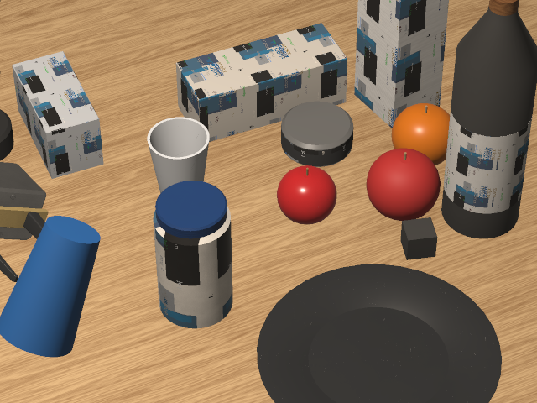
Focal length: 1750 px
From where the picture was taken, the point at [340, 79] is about 2.10 meters away.
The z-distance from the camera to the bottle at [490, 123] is 1.84 meters.
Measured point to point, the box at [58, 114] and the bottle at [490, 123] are 0.50 meters apart.
